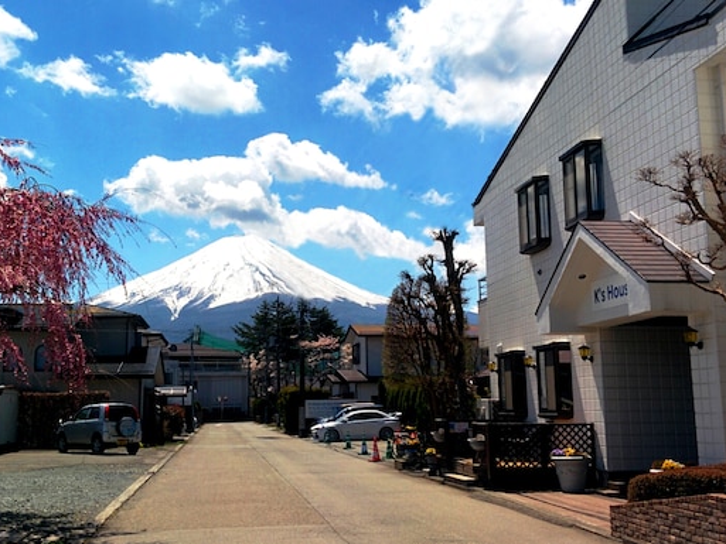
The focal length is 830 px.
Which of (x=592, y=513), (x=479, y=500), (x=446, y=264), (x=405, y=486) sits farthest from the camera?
(x=446, y=264)

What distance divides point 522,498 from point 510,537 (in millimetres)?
4310

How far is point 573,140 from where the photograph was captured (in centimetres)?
1757

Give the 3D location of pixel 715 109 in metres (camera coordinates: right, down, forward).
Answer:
(5.54, -2.56, 13.06)

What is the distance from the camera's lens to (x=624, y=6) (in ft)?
51.0

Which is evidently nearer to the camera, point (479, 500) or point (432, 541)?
point (432, 541)

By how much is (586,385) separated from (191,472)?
11432mm

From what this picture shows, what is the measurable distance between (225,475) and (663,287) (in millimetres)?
13031

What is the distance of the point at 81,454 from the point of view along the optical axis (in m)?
30.4

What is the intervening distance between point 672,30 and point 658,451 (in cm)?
745

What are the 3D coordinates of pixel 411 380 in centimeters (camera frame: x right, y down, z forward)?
(224, 507, 3855)

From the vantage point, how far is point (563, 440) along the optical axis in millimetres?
15765

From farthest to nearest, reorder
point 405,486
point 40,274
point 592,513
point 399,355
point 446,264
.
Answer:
point 399,355 > point 446,264 > point 405,486 > point 592,513 > point 40,274

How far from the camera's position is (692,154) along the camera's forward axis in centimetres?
1302

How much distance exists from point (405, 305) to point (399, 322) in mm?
6223

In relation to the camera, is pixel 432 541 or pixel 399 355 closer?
pixel 432 541

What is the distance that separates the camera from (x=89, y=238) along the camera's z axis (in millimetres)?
10238

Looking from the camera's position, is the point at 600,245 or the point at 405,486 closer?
the point at 600,245

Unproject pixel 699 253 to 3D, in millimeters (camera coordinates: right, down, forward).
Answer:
(5153, -281, 12703)

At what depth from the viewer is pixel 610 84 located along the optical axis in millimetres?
16045

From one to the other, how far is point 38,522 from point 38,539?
1753mm

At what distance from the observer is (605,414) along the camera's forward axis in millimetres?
15222

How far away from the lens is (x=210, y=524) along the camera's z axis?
12.1 metres
